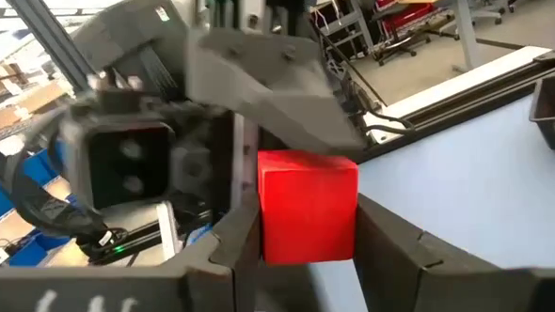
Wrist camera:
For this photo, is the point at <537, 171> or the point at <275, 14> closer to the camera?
the point at <275, 14>
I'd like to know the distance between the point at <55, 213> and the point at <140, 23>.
565 mm
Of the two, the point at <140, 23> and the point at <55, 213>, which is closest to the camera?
the point at <140, 23>
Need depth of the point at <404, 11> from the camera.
3521 mm
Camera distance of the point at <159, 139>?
151 mm
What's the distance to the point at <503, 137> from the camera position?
414 mm
